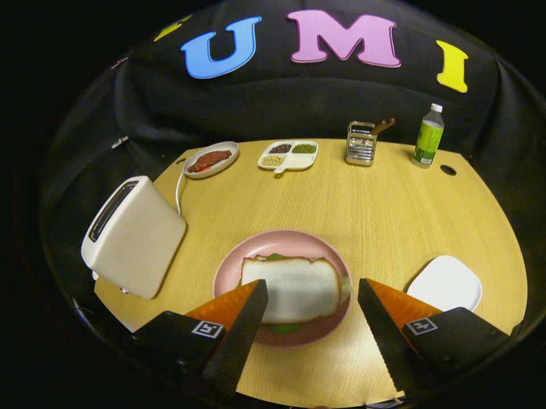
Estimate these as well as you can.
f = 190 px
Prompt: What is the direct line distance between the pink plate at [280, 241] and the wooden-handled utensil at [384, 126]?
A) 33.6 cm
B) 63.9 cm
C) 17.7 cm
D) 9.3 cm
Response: A

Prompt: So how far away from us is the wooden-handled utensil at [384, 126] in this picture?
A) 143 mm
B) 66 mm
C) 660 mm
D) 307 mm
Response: D

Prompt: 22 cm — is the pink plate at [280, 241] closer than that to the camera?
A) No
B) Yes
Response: A

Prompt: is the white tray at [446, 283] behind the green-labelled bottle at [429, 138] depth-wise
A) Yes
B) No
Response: B

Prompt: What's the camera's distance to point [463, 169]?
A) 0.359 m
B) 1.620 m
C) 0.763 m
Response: A

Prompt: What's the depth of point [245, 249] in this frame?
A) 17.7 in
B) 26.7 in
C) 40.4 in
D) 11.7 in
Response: D

